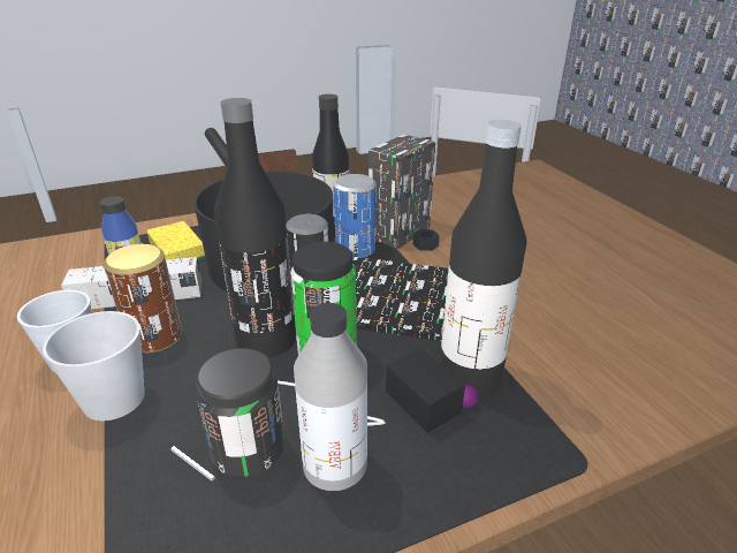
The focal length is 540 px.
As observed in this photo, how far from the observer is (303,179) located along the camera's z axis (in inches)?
34.51

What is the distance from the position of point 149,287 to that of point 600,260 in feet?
2.233

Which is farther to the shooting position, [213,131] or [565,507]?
[213,131]

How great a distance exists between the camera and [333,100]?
0.829 m

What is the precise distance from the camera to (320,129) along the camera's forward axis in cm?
85.7

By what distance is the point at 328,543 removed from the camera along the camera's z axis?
467mm

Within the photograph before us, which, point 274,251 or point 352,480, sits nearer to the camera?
point 352,480

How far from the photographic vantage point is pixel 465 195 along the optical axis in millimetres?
1096

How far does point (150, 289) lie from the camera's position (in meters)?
0.634

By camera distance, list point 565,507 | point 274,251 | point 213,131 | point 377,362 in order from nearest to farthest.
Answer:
point 565,507 → point 274,251 → point 377,362 → point 213,131

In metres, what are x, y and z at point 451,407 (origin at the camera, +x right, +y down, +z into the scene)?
(0.090, 0.140, 0.574)

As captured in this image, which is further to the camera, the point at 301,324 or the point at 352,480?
the point at 301,324

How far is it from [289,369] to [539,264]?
0.448m

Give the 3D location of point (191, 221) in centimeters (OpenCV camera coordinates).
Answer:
(-31.9, -9.9, 99.0)

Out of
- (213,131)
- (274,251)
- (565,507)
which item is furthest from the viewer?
(213,131)

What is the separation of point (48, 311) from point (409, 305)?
0.446 metres

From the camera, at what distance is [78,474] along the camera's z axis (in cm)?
53.3

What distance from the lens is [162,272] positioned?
0.643 meters

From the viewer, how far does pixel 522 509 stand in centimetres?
49.4

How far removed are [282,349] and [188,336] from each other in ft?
0.428

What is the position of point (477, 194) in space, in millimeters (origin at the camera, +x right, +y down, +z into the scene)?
(106, -80, 522)

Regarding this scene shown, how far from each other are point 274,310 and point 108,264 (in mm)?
192

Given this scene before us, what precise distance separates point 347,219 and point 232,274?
0.268 metres
